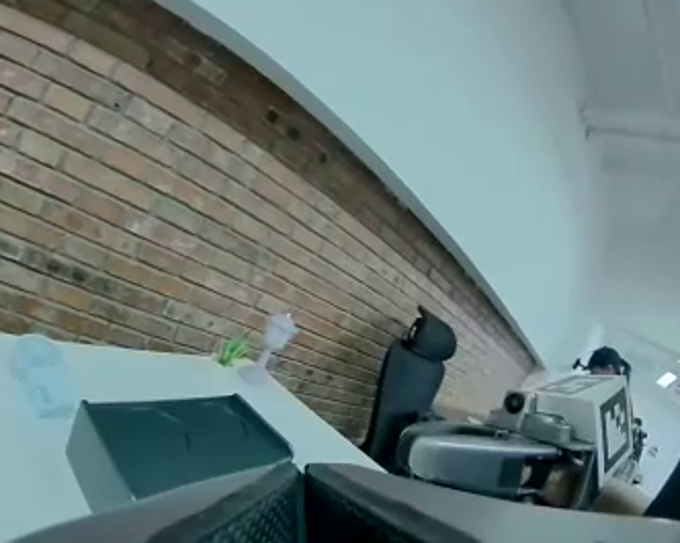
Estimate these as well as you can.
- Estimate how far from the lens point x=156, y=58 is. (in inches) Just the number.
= 22.1
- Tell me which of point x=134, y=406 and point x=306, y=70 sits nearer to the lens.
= point x=134, y=406
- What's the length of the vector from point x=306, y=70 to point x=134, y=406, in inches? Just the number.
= 29.1
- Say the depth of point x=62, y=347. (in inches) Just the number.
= 14.1
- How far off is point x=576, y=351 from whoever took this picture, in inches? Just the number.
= 131.9
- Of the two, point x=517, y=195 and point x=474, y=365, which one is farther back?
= point x=474, y=365
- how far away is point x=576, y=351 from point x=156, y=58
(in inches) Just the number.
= 180.0
